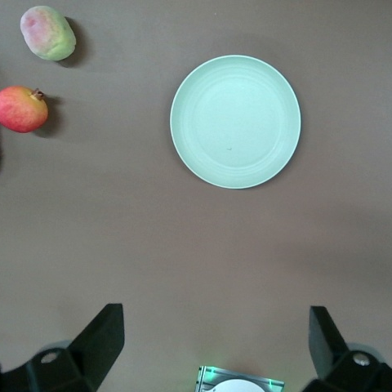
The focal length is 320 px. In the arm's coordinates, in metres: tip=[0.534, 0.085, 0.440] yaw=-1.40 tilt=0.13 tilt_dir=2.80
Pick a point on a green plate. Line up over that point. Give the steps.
Green plate: at (234, 122)
Spot straight below the gripper: (246, 176)
Error right in the picture ≈ -0.022 m
Error up in the picture ≈ 0.097 m
Picture right, in the arm's axes = (cos(yaw), sin(yaw)) = (cos(-1.40), sin(-1.40)) = (0.170, -0.985)
Picture up, in the arm's axes = (-sin(yaw), cos(yaw)) = (0.985, 0.170)
Move = error right * picture right + error up * picture up = -0.022 * (0.170, -0.985) + 0.097 * (0.985, 0.170) = (0.092, 0.038) m
Goal = tip + move = (0.534, 0.085) + (0.092, 0.038) = (0.626, 0.123) m
Distance to move = sqrt(0.092^2 + 0.038^2) = 0.100 m
Lined up before moving (within 0.02 m)? 0.100 >= 0.02, so no
